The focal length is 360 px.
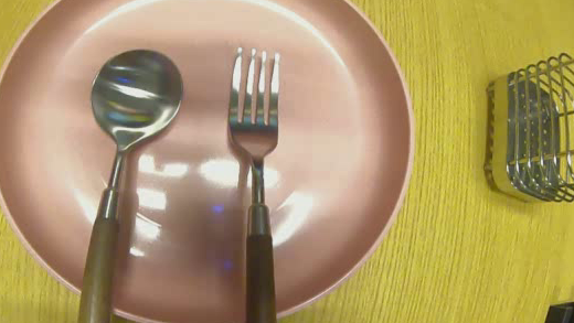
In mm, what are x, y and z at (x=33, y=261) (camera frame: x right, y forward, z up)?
(-129, 140, -57)

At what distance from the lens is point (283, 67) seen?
0.618 ft

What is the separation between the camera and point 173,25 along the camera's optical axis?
0.174m

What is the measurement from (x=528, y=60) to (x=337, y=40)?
0.758 ft

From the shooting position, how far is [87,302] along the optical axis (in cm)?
10.9

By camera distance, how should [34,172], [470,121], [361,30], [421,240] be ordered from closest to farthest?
1. [34,172]
2. [361,30]
3. [421,240]
4. [470,121]

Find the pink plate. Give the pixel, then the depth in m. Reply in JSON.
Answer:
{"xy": [325, 4], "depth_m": 0.184}

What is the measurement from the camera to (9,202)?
0.382 feet

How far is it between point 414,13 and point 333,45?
104 millimetres

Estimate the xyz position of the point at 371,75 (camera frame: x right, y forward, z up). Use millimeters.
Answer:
(48, 191, 56)

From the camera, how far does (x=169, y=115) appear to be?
0.159m

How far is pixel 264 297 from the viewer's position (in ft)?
0.428

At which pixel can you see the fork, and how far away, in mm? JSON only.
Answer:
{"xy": [256, 147], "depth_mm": 170}

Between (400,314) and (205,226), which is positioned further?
(400,314)

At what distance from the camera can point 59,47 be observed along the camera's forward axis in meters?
0.146

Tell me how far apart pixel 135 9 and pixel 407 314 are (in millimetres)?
264

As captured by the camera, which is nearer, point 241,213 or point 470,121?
point 241,213

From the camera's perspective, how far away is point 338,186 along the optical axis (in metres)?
0.187

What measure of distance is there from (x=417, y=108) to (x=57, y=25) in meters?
0.223
